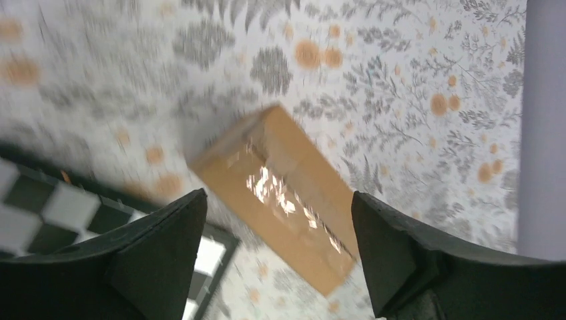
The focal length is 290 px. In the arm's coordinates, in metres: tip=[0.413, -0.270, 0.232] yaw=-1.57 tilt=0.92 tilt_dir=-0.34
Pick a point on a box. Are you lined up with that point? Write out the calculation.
Box: at (264, 169)
Going straight down, the gripper lands at: (234, 182)
Error right in the image ~ 0.026 m
Error up in the image ~ 0.011 m
Image right, in the arm's axes = (cos(yaw), sin(yaw)) = (cos(-1.57), sin(-1.57)) = (0.001, -1.000)
Image up, in the arm's axes = (-sin(yaw), cos(yaw)) = (1.000, 0.001)
Move = error right * image right + error up * image up = 0.026 * (0.001, -1.000) + 0.011 * (1.000, 0.001) = (0.011, -0.026) m
New position = tip + move = (0.413, -0.270) + (0.011, -0.026) = (0.424, -0.296) m
Distance to move = sqrt(0.011**2 + (-0.026)**2) = 0.028 m
Lined up (within 0.02 m)? 0.028 >= 0.02, so no
